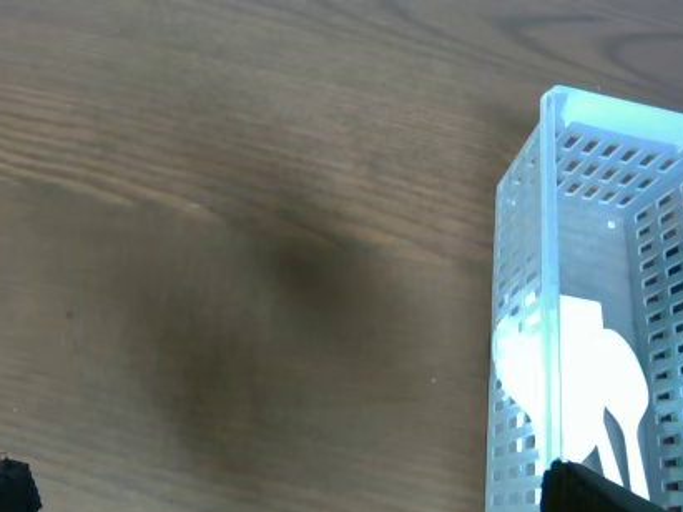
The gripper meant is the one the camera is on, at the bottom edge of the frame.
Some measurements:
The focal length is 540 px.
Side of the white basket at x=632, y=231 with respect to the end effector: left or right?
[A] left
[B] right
B
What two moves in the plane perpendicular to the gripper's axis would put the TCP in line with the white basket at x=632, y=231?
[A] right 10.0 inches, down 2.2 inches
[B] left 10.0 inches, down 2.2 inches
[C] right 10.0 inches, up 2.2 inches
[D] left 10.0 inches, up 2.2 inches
A
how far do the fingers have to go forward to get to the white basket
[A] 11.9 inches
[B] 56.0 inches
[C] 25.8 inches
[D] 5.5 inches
A
